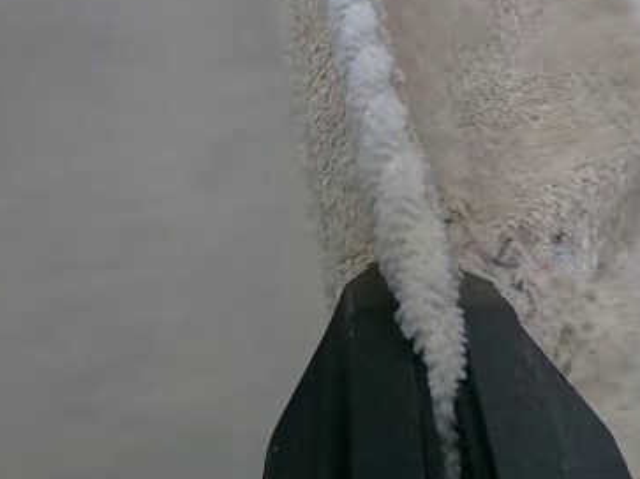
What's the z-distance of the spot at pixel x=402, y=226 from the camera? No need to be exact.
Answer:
Around 0.08 m.
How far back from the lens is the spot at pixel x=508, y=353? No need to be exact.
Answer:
Around 0.07 m.
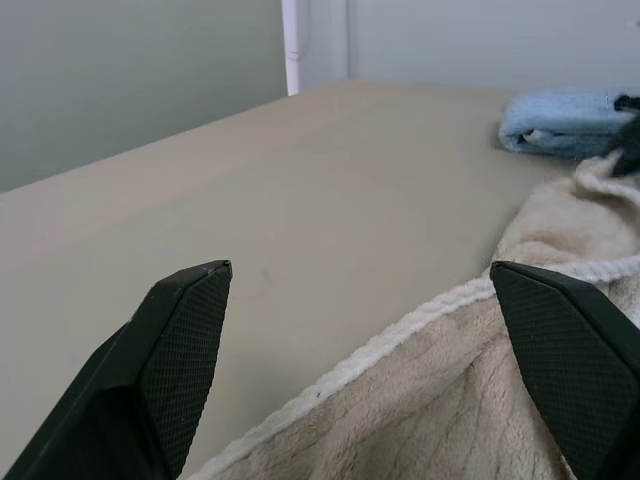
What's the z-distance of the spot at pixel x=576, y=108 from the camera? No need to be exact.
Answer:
Around 0.40 m.
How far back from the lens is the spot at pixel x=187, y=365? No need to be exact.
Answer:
Around 0.07 m.
